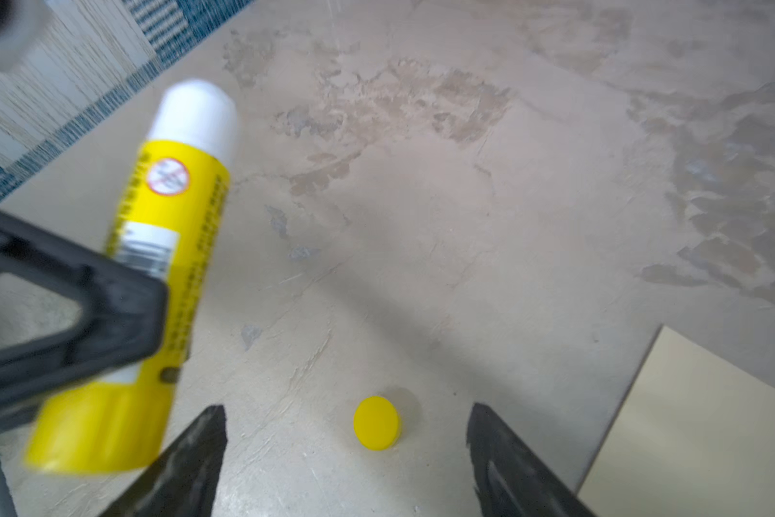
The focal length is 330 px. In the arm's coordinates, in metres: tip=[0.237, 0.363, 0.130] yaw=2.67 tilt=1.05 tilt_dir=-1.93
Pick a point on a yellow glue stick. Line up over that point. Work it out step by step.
Yellow glue stick: at (159, 238)
Where the gripper would land: (381, 445)
Gap right in the picture ~ -0.035 m
Gap up in the picture ~ 0.036 m
Picture right, in the arm's axes = (cos(yaw), sin(yaw)) = (cos(2.67), sin(2.67)) = (-0.891, 0.454)
Picture up, in the arm's axes = (-sin(yaw), cos(yaw)) = (-0.454, -0.891)
Move = gap right * picture right + gap up * picture up = -0.035 * (-0.891, 0.454) + 0.036 * (-0.454, -0.891) = (0.015, -0.048) m
New position = tip + move = (0.237, 0.363) + (0.015, -0.048) = (0.252, 0.315) m
Distance to move = sqrt(0.015**2 + (-0.048)**2) = 0.050 m
Lined up before the move (within 0.02 m)? 0.050 >= 0.02, so no
